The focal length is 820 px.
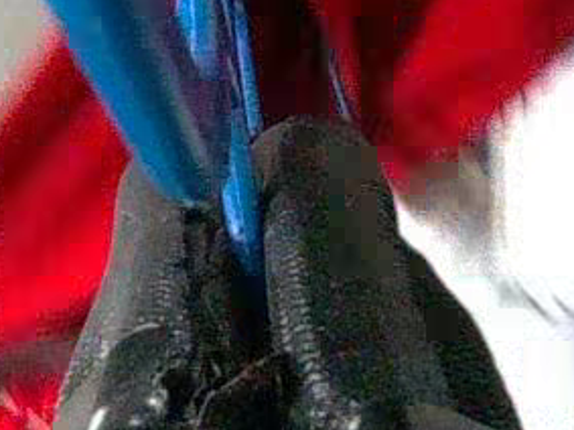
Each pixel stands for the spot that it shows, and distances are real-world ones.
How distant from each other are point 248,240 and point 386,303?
1.3 cm

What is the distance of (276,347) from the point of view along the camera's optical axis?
0.066 meters

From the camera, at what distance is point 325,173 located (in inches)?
2.95

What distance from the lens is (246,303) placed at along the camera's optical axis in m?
0.068

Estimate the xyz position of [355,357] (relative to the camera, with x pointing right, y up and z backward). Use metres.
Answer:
(0.005, -0.010, -0.062)

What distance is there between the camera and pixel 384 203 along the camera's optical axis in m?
0.077

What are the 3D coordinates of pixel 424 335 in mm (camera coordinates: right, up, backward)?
(10, -9, -66)

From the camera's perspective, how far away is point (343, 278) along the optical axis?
0.066m

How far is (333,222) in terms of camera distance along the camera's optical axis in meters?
0.070

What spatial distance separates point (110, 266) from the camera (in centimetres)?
7.0

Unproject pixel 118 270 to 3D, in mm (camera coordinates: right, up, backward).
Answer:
(-14, -5, -68)

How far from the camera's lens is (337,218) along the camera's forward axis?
0.071 m

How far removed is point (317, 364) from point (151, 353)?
12mm

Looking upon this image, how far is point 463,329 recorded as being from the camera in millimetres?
69
